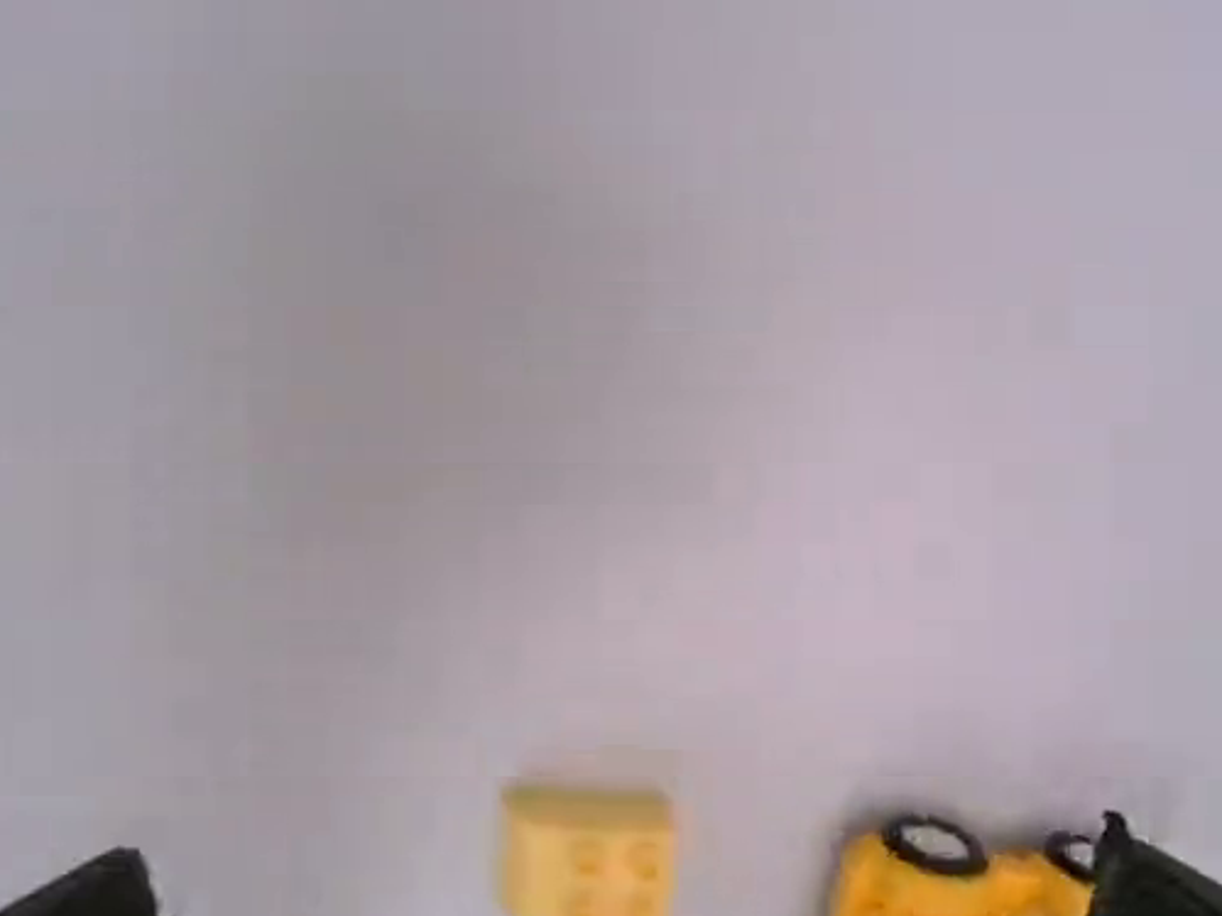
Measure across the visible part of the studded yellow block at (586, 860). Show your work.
Real size ≈ 5.0 cm
Opposite edges: (498, 860), (674, 860)
Size in the image = 674 − 498 = 176 px
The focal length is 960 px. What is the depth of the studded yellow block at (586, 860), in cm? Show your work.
Distance from the camera = focal length × real size ÷ size in the image = 960 × 5.0 ÷ 176 = 27.3 cm
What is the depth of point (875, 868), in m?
0.257
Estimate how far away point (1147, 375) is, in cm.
25.0
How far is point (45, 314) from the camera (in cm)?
23.7
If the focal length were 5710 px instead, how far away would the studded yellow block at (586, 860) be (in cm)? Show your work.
Distance from the camera = focal length × real size ÷ size in the image = 5710 × 5.0 ÷ 176 = 162.2 cm
